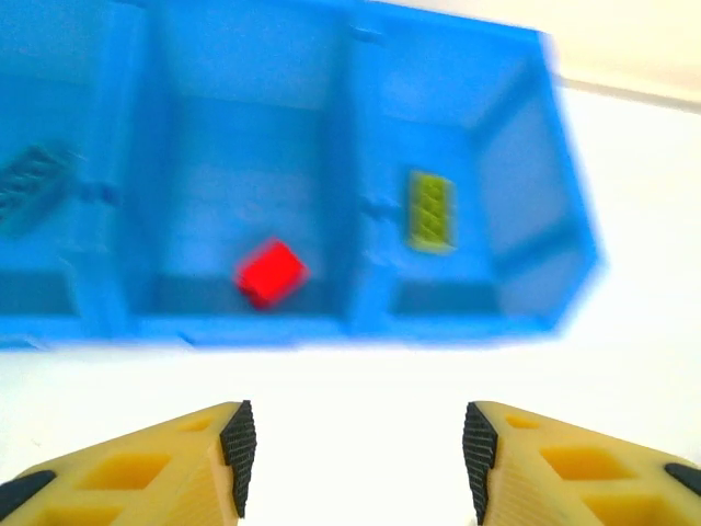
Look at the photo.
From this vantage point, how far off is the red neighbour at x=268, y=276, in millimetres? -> 303
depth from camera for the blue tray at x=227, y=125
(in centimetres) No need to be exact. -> 37
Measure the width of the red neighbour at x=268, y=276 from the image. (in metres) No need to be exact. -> 0.04
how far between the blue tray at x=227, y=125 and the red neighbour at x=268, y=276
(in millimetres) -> 152
